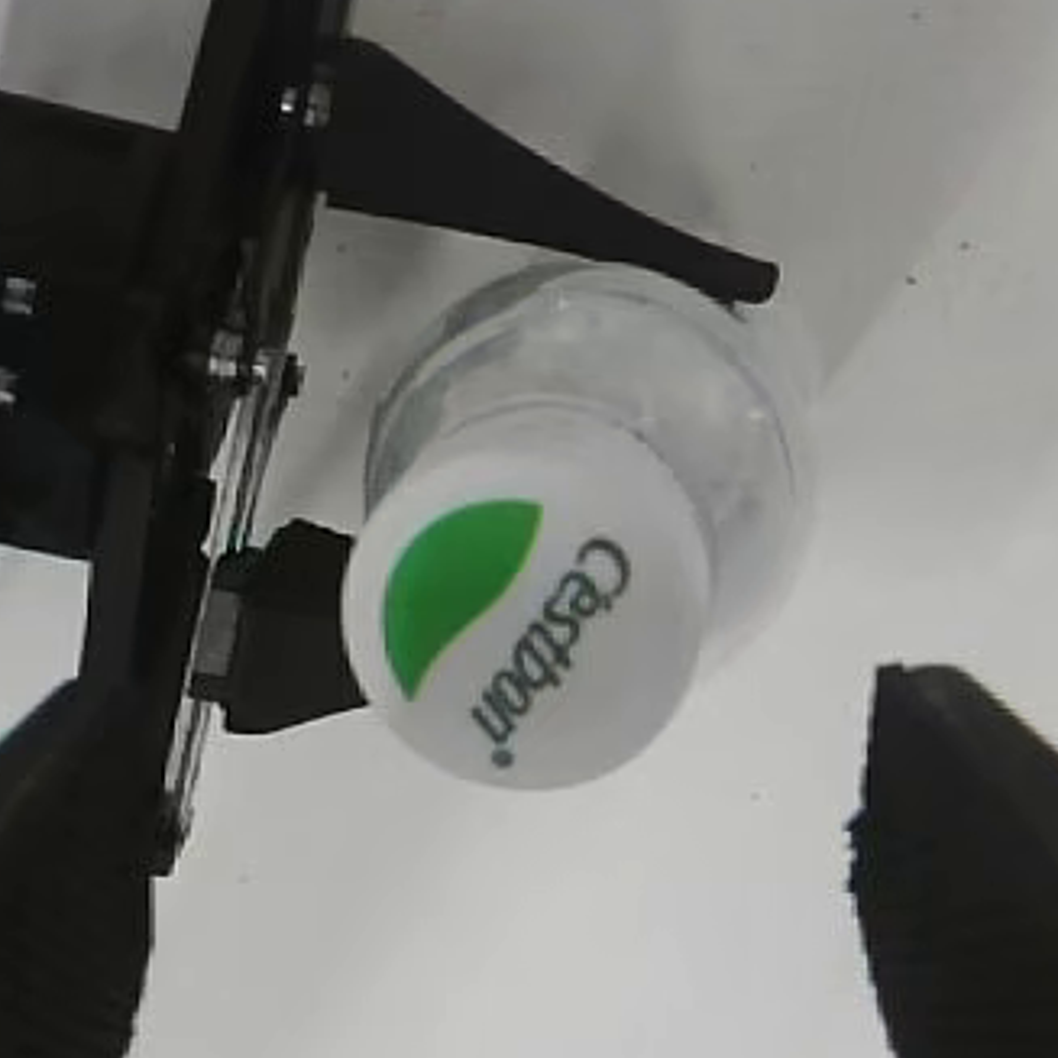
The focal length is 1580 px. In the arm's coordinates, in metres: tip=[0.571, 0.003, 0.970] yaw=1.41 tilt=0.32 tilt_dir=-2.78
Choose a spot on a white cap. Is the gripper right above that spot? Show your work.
White cap: pixel (529, 584)
Spot straight below the gripper: (539, 717)
Offset right in the picture ≈ -0.001 m
Offset up in the picture ≈ 0.012 m
Picture right, in the arm's axes = (cos(yaw), sin(yaw)) = (cos(1.41), sin(1.41)) = (0.160, 0.987)
Picture up, in the arm's axes = (-sin(yaw), cos(yaw)) = (-0.987, 0.160)
Move = offset right × picture right + offset up × picture up = -0.001 × (0.160, 0.987) + 0.012 × (-0.987, 0.160) = (-0.012, 0.001) m
Target = tip + move = (0.571, 0.003) + (-0.012, 0.001) = (0.559, 0.004) m
Length of the move = √((-0.012)² + 0.001²) = 0.012 m
Lined up (within 0.02 m)? 0.012 < 0.02, so yes
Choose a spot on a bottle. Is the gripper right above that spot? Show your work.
Bottle: pixel (587, 454)
Spot straight below the gripper: (539, 717)
Offset right in the picture ≈ 0.003 m
Offset up in the picture ≈ 0.023 m
Picture right, in the arm's axes = (cos(yaw), sin(yaw)) = (cos(1.41), sin(1.41)) = (0.160, 0.987)
Picture up, in the arm's axes = (-sin(yaw), cos(yaw)) = (-0.987, 0.160)
Move = offset right × picture right + offset up × picture up = 0.003 × (0.160, 0.987) + 0.023 × (-0.987, 0.160) = (-0.022, 0.007) m
Target = tip + move = (0.571, 0.003) + (-0.022, 0.007) = (0.549, 0.010) m
Length of the move = √((-0.022)² + 0.007²) = 0.023 m
Lined up (within 0.02 m)? 0.023 ≥ 0.02, so no
